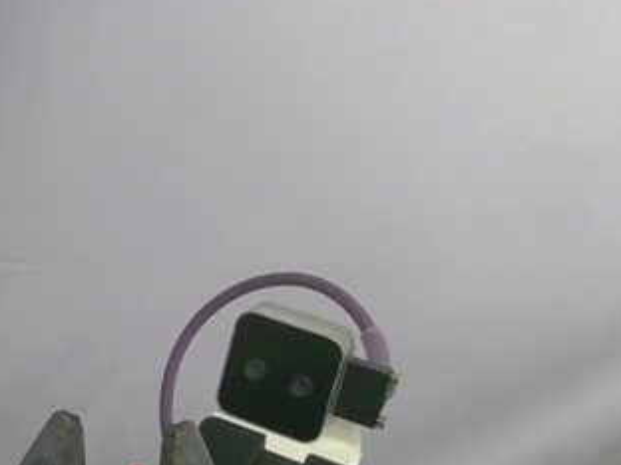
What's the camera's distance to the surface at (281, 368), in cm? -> It's about 31cm away.
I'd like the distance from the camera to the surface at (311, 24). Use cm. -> The depth is 69cm.
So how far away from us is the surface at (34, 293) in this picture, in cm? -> Roughly 70cm from the viewpoint.
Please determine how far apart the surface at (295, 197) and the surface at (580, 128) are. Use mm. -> Looks like 229mm.
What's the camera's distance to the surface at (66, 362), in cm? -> Its depth is about 71cm.
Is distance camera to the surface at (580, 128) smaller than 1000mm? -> Yes.
